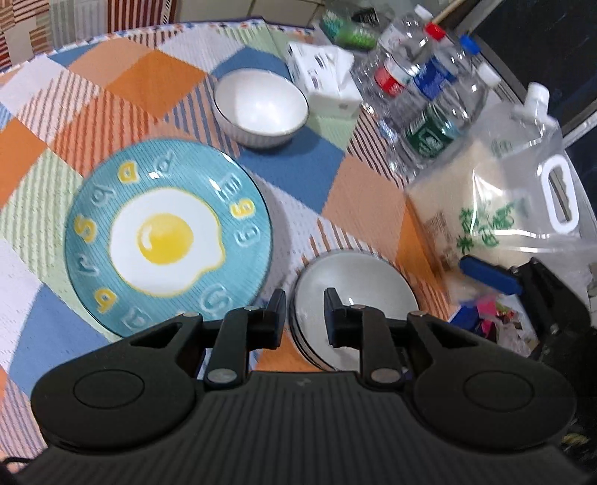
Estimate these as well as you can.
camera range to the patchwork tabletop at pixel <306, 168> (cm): 36.7
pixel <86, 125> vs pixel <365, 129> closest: pixel <86, 125>
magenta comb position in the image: can't see any magenta comb
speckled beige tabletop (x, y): can't see any speckled beige tabletop
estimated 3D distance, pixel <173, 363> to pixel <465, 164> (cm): 35.9
